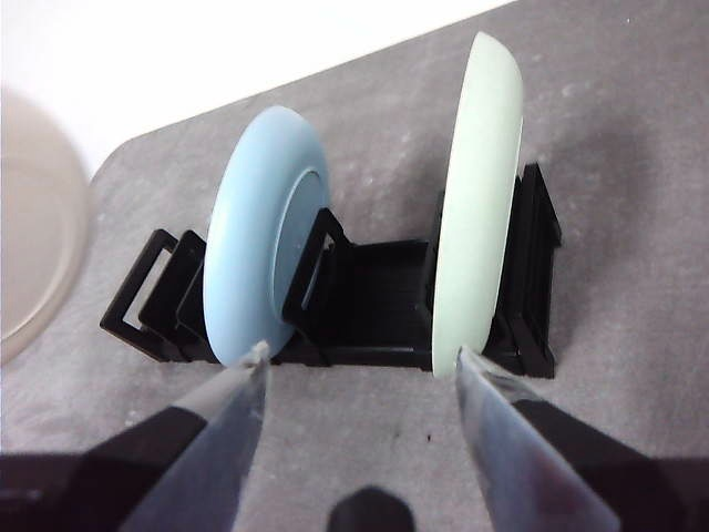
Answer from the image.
Q: Is it the blue plate near (x=259, y=259) or the green plate near (x=476, y=200) that's farther from the camera?
A: the blue plate
Q: How far is the surface at (x=511, y=480) from where the picture was taken?
A: around 3.8 inches
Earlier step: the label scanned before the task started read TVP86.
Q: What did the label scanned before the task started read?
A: The label read TVP86.
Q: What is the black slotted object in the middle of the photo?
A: It is a black rack for holding dishes upright.
Q: How much more depth does the surface at (x=345, y=75) have than the surface at (x=551, y=429)?
A: around 23.9 inches
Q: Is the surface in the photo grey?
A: Yes, it is grey.
Q: Say how far the blue plate near (x=259, y=259) is from the green plate near (x=476, y=200).
A: around 5.7 inches
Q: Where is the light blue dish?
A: The light blue dish is standing in the left part of the black rack.
